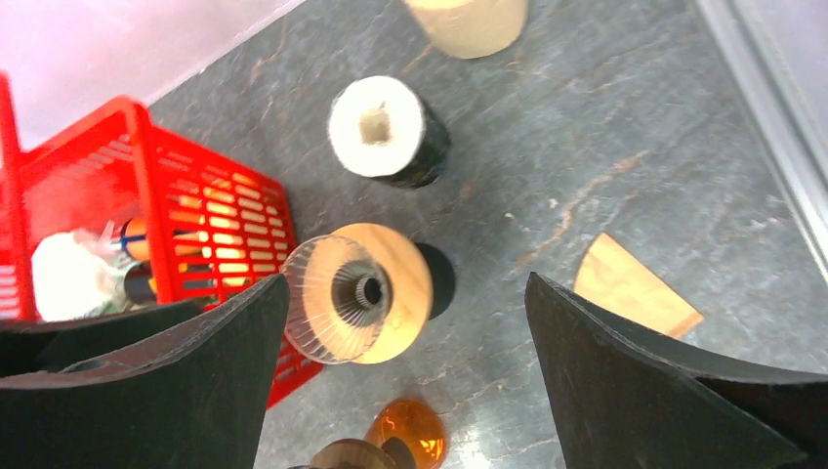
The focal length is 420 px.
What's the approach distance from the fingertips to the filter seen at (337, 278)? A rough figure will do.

12 cm from the fingertips.

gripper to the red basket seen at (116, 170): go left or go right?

Confirmed: left.

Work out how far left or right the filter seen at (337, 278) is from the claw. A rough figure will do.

About 6 cm left.

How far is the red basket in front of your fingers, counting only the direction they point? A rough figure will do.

26 cm along the approach axis.

